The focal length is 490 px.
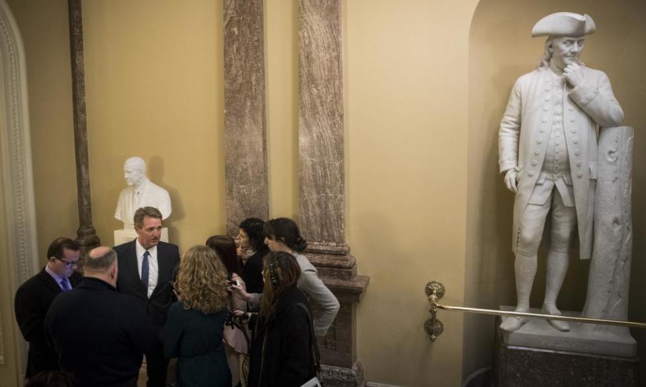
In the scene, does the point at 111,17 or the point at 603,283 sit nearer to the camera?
the point at 603,283

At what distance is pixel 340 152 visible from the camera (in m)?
4.00

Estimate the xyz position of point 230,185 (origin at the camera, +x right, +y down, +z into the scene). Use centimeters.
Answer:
(-83, -7, 437)

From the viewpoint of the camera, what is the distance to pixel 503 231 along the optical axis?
4.29 m

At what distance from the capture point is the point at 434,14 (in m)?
3.79

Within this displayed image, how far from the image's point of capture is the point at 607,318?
3.37 m

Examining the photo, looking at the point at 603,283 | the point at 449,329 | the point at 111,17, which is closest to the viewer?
the point at 603,283

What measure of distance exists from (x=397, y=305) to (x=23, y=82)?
4.22 metres

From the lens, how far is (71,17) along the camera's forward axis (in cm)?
484

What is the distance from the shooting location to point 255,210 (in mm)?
4289

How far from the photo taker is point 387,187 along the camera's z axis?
4.01 m

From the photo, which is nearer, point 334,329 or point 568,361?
point 568,361

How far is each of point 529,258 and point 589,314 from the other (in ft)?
1.76

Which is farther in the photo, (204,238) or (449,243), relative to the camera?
(204,238)

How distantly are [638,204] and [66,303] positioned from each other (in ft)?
13.5

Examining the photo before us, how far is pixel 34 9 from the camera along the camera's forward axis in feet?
15.9

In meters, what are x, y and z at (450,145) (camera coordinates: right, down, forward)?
(1.00, -0.38, 3.84)

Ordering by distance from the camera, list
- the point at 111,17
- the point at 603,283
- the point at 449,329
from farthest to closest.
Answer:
the point at 111,17, the point at 449,329, the point at 603,283

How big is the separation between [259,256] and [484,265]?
210 centimetres

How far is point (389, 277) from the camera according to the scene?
4.09 metres

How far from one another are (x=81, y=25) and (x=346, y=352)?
407cm

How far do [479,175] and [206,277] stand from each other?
8.61 ft

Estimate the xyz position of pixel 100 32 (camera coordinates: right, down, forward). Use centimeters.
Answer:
(-220, -159, 482)
